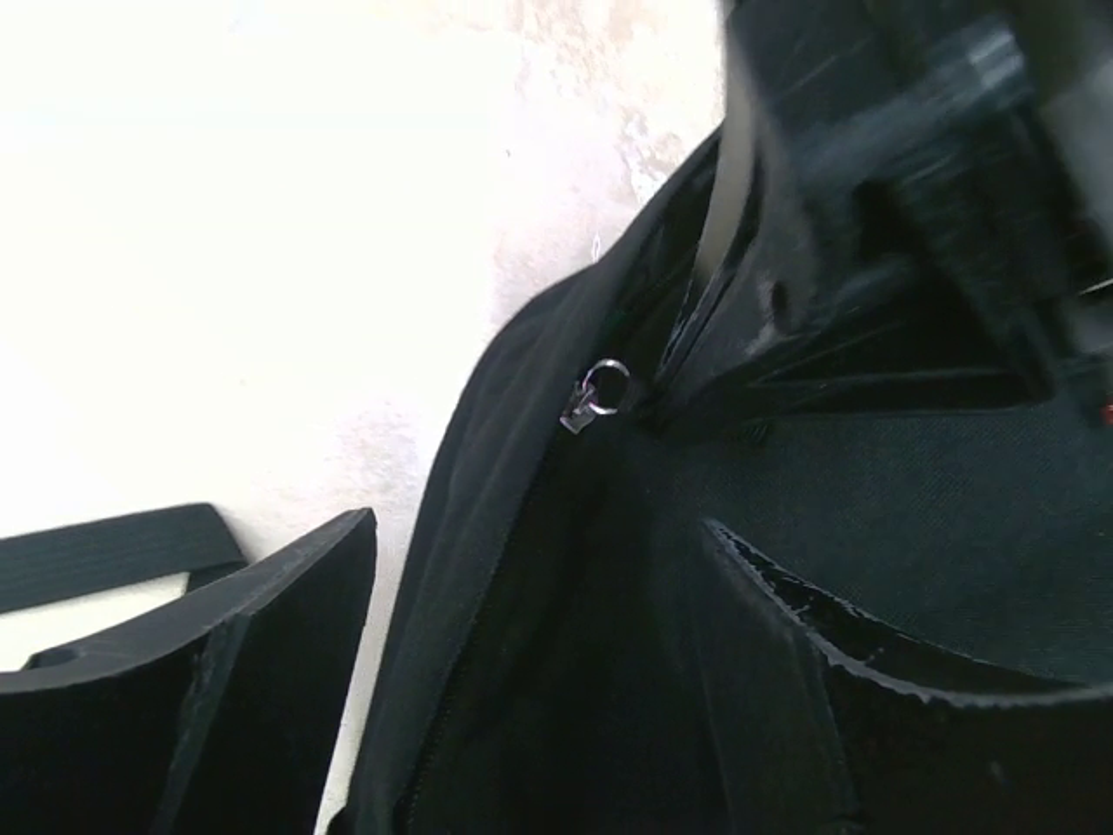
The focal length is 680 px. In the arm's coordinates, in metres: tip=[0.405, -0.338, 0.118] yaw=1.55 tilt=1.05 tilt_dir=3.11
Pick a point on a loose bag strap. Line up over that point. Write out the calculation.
Loose bag strap: at (113, 557)
Spot straight below the gripper: (535, 547)
Error right in the picture ≈ -0.145 m
Error up in the picture ≈ -0.005 m
Picture right, in the arm's axes = (cos(yaw), sin(yaw)) = (cos(1.55), sin(1.55)) = (0.021, 1.000)
Picture up, in the arm's axes = (-sin(yaw), cos(yaw)) = (-1.000, 0.021)
Move = error right × picture right + error up × picture up = -0.145 × (0.021, 1.000) + (-0.005) × (-1.000, 0.021) = (0.002, -0.145) m
New position = tip + move = (0.405, -0.338) + (0.002, -0.145) = (0.407, -0.483) m
Length of the move = √(0.002² + (-0.145)²) = 0.145 m
Lined up already (within 0.02 m)? 0.145 ≥ 0.02, so no
